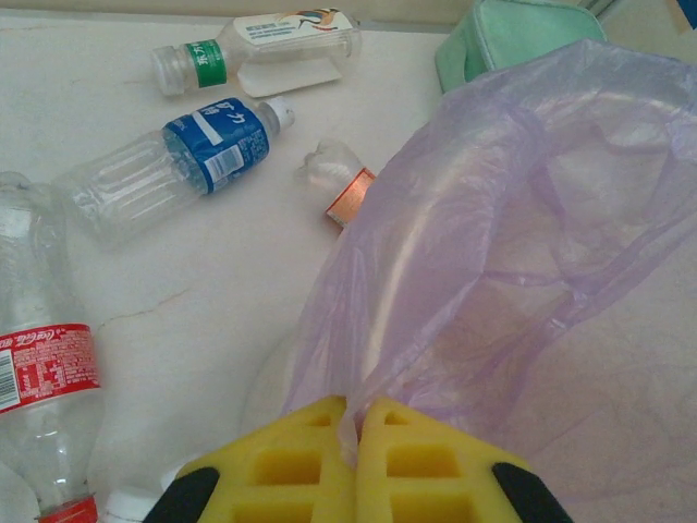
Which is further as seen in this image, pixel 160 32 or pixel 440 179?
pixel 160 32

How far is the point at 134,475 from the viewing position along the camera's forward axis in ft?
1.016

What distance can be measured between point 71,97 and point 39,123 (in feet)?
0.120

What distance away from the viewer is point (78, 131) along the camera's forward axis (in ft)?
1.215

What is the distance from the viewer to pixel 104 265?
0.345 metres

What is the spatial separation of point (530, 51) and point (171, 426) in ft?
1.771

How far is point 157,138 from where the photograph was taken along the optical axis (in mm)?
371

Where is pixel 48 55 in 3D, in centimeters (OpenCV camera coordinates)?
(-27.0, -18.5, 38.1)

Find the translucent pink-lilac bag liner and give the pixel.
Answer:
[512, 251]

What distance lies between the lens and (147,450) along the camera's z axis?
31.7 cm

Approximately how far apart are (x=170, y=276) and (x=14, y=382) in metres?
0.133

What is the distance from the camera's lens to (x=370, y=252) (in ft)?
0.319

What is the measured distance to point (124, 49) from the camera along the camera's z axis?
409 millimetres

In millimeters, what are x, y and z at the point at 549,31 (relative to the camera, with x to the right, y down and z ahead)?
(245, -281, 519)

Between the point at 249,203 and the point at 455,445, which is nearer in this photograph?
the point at 455,445

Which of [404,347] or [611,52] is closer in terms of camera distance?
[404,347]

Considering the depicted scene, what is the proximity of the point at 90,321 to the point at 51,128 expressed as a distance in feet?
0.568

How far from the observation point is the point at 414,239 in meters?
0.095
